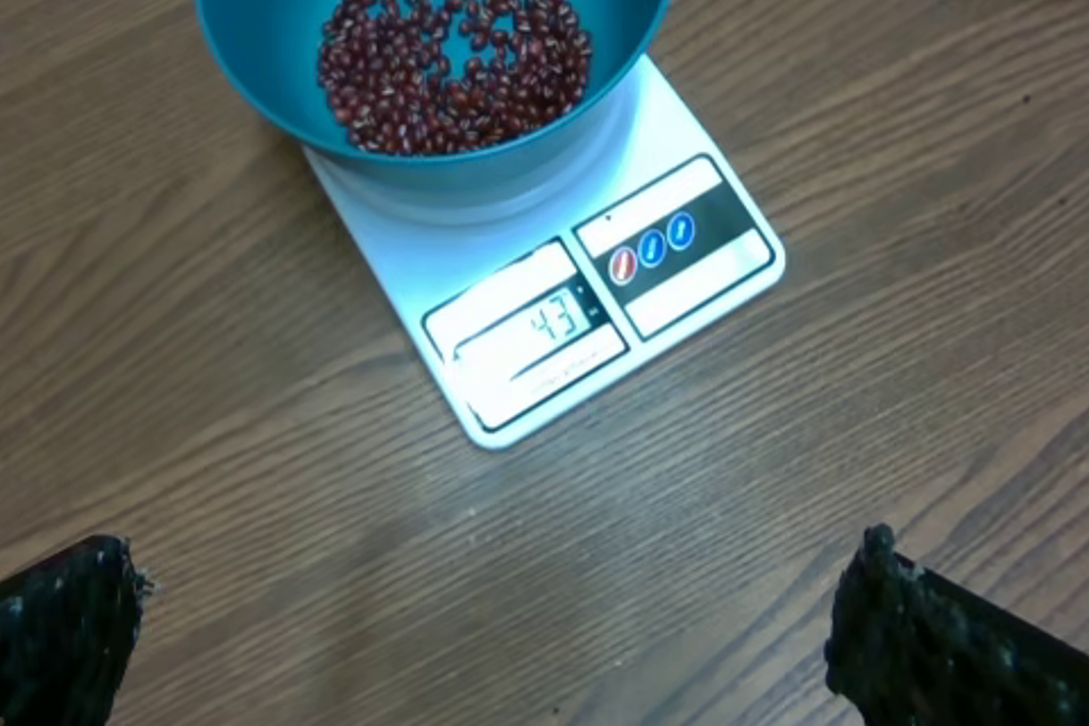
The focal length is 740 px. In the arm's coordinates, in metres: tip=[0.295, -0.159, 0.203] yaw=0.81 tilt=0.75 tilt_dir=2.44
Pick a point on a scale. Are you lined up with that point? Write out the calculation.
Scale: at (552, 280)
Where the gripper would land, going straight down: (523, 554)
Gap right in the image ≈ 0.013 m
Gap up in the image ≈ 0.109 m
Image right, in the arm's axes = (cos(yaw), sin(yaw)) = (cos(0.81), sin(0.81)) = (0.689, 0.724)
Image up, in the arm's axes = (-sin(yaw), cos(yaw)) = (-0.724, 0.689)
Move = gap right * image right + gap up * image up = 0.013 * (0.689, 0.724) + 0.109 * (-0.724, 0.689) = (-0.070, 0.085) m
Target = tip + move = (0.295, -0.159) + (-0.070, 0.085) = (0.225, -0.074) m
Distance to move = sqrt((-0.070)^2 + 0.085^2) = 0.110 m
Lined up (within 0.02 m)? 0.110 >= 0.02, so no
